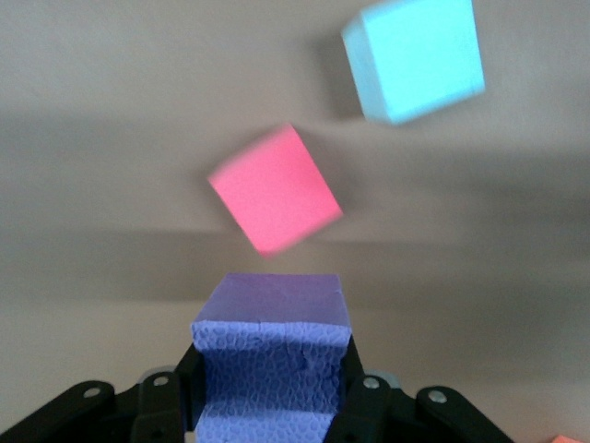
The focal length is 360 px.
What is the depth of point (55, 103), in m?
0.243
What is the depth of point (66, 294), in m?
0.290
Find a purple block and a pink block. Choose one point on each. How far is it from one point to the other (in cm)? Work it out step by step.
Purple block: pixel (271, 334), depth ≈ 13.2 cm
Pink block: pixel (273, 188), depth ≈ 21.4 cm
Offset in the image plane ≈ 6.2 cm
Depth offset = 21.4 - 13.2 = 8.2 cm
Total distance = √(offset in the image plane² + depth offset²) = √(6.2² + 8.2²) = 10.3 cm
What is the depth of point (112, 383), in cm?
32.1
